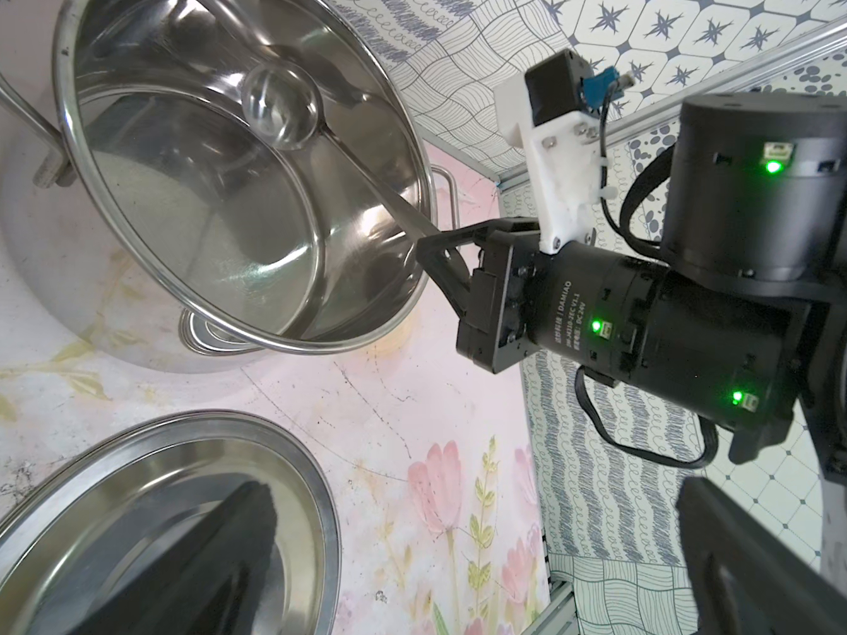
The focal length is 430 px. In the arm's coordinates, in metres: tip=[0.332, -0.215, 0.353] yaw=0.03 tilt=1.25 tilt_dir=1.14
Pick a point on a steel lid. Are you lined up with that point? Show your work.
Steel lid: at (114, 507)
Spot straight below the gripper: (58, 528)
Error right in the image ≈ 0.024 m
Error up in the image ≈ 0.012 m
Image right, in the arm's axes = (cos(yaw), sin(yaw)) = (cos(0.03), sin(0.03)) = (1.000, 0.030)
Image up, in the arm's axes = (-sin(yaw), cos(yaw)) = (-0.030, 1.000)
Move = error right × image right + error up × image up = 0.024 × (1.000, 0.030) + 0.012 × (-0.030, 1.000) = (0.024, 0.013) m
Goal = tip + move = (0.332, -0.215) + (0.024, 0.013) = (0.356, -0.202) m
Distance to move = √(0.024² + 0.013²) = 0.027 m
Lined up (within 0.02 m)? 0.027 ≥ 0.02, so no
